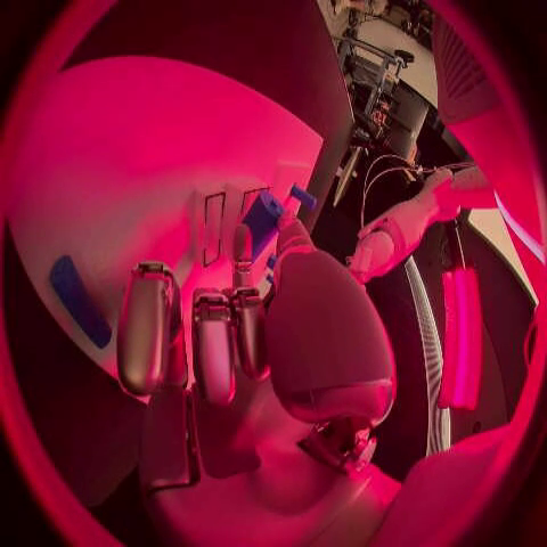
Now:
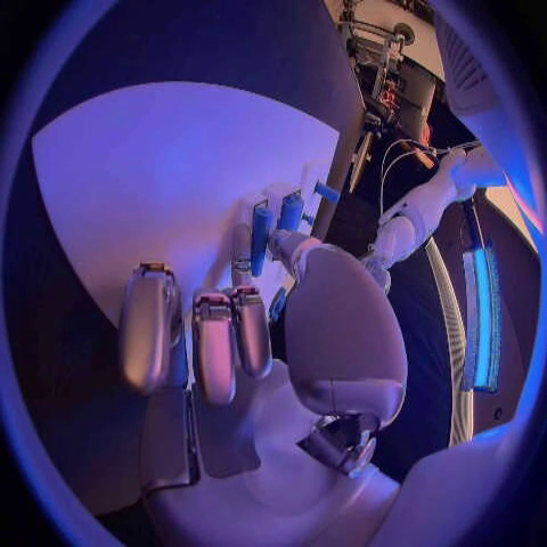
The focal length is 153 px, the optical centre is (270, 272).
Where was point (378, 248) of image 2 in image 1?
[356, 262]
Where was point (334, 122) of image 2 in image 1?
[318, 126]
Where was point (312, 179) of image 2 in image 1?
[287, 181]
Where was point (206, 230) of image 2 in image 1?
[153, 220]
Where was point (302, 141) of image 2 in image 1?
[278, 138]
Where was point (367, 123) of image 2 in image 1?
[355, 138]
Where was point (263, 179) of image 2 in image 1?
[227, 171]
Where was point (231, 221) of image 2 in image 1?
[185, 213]
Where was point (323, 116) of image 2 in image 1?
[305, 117]
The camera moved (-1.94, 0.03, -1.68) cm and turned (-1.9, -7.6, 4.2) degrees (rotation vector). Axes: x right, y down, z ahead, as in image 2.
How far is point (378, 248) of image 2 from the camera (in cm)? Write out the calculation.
Match in image 1: (356, 262)
Lens distortion: too large to triangulate
Depth by eye ≈ 33.6 cm
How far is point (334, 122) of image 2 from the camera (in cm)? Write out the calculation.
Match in image 1: (318, 126)
Lens distortion: too large to triangulate
Depth by eye ≈ 21.4 cm
